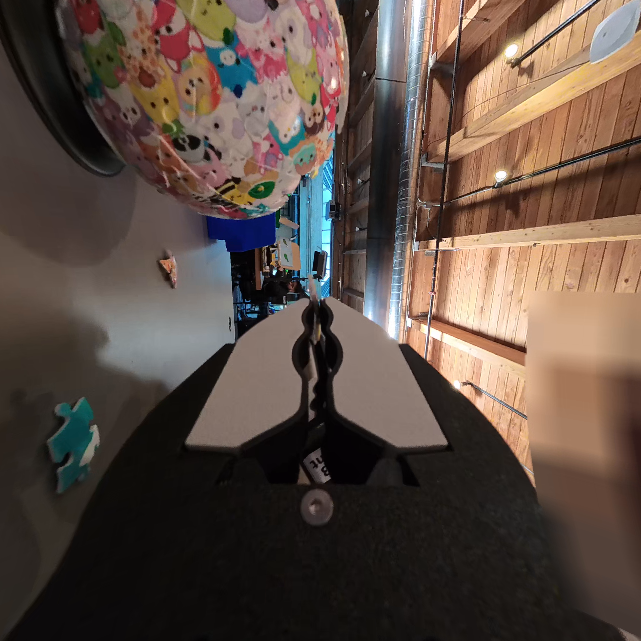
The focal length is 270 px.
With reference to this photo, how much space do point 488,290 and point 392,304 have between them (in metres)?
1.276

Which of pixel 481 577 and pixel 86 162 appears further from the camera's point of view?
pixel 86 162

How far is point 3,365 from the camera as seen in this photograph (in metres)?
0.090

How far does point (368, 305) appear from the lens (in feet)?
15.419

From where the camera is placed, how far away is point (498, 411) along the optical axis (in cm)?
333.3

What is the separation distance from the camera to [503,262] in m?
3.150

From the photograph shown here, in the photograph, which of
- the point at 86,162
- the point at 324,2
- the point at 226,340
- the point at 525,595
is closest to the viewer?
the point at 525,595

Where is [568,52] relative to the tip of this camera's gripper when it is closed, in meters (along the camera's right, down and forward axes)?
(2.224, -2.399, 2.272)

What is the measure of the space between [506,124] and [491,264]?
1.468 metres

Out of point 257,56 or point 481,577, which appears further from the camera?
point 257,56

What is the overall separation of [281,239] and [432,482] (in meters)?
2.858

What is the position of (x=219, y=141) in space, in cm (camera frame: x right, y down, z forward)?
(-4.0, -7.1, 10.7)

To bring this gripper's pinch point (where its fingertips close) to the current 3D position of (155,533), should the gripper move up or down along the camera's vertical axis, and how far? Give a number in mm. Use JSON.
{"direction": "down", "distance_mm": 46}

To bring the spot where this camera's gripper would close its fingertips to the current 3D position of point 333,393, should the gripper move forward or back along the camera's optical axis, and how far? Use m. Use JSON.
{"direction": "back", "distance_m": 0.067}

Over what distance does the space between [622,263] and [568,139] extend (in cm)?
125.6

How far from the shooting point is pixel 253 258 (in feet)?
5.776

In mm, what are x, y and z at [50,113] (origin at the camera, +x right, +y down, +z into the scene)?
(-109, -84, 109)

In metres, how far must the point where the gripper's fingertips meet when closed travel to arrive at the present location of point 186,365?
0.210

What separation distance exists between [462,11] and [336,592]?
15.601 feet

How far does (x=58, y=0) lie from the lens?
9.3cm

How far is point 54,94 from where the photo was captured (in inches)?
4.28

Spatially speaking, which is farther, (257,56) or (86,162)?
(86,162)

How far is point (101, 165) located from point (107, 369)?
0.109 meters

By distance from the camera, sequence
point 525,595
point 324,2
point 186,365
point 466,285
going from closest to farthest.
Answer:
1. point 525,595
2. point 324,2
3. point 186,365
4. point 466,285

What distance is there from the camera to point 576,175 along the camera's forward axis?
2386 mm

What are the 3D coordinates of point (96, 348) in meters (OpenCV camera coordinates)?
(-0.116, 0.014, 0.140)

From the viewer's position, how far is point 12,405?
0.093 metres
